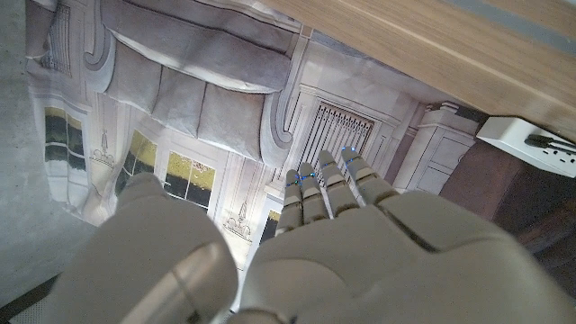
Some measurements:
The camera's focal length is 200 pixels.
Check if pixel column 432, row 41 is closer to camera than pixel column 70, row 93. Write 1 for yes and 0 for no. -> 1
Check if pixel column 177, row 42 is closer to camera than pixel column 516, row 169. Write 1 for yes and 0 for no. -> 0
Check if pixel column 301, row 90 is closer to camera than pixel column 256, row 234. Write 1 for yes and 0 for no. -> 1
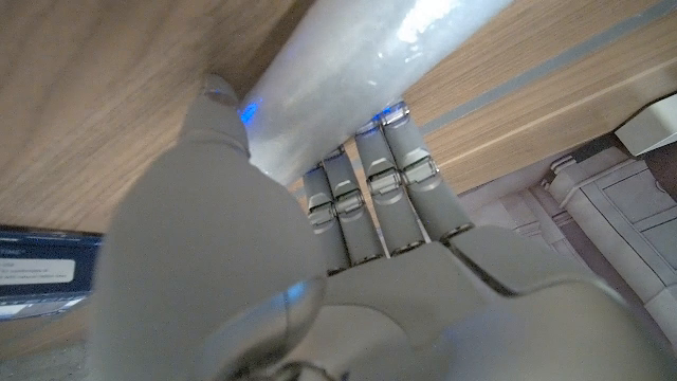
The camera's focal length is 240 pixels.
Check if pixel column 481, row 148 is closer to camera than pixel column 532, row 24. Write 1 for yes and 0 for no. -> 0
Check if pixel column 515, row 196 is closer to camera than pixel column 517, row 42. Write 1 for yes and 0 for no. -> 0
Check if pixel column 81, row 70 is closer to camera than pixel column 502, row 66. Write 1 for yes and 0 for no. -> 1
